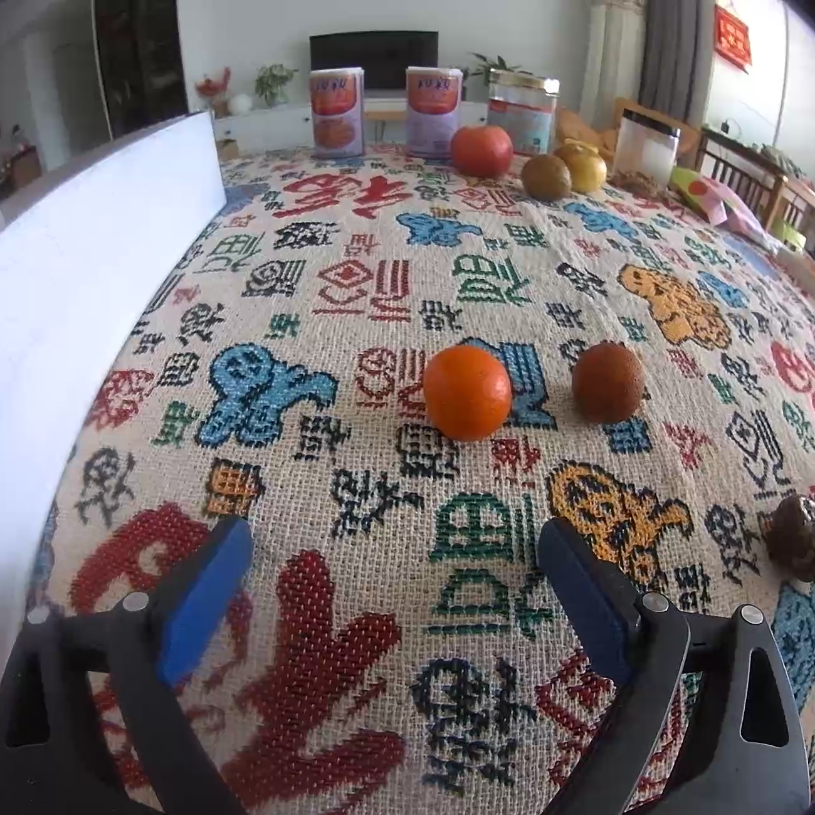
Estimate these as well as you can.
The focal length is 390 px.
For my depth test, please say which of the yellow-orange round fruit @ 465,386 and the red fruit @ 483,148 is the farther object.
the red fruit
From this photo, how wide is the yellow-orange round fruit @ 465,386? Say it as you would aloud.
three centimetres
